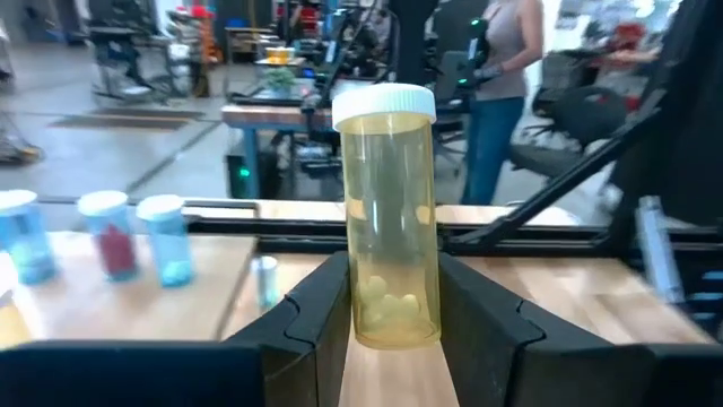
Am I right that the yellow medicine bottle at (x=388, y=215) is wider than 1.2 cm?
yes
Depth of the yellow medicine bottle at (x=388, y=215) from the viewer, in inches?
roughly 4 in
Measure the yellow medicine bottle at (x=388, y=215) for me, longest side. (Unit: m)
roughly 0.07 m
